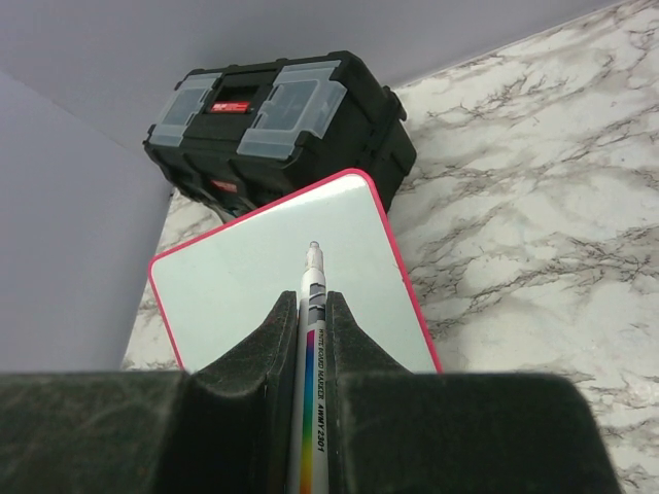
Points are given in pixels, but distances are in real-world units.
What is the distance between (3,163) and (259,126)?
0.561 m

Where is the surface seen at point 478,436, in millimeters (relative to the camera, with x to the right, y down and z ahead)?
(11, 15, 31)

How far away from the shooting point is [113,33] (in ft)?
2.236

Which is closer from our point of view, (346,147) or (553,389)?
(553,389)

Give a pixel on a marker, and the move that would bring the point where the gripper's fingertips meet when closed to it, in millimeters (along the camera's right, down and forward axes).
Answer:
(312,309), offset (-1, 1, -11)

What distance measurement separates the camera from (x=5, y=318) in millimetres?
699

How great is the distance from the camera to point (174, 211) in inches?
37.28

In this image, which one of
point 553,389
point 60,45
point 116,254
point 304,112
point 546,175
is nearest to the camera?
point 553,389

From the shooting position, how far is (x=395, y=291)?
41.5cm

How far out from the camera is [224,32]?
66.4 centimetres

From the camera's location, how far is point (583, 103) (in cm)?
51.9

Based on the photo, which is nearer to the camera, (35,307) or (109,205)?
(35,307)

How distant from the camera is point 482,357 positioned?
456 millimetres

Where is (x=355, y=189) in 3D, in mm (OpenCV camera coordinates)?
(24, -62, 422)

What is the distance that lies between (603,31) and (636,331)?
0.417 m

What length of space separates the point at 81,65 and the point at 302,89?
51.9cm

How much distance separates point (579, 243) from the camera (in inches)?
17.78

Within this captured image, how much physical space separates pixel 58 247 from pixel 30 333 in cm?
17.1
